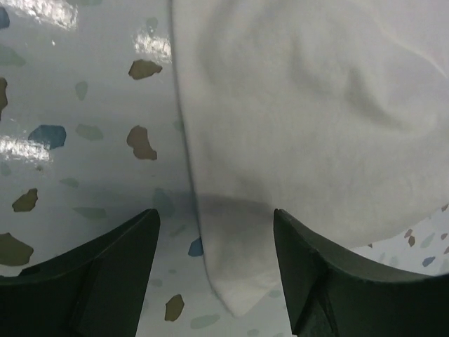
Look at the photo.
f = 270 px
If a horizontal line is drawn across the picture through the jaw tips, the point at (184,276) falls below it.
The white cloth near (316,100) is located 95 millimeters from the end effector's fingertips.
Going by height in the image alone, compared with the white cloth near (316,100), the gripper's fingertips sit lower.
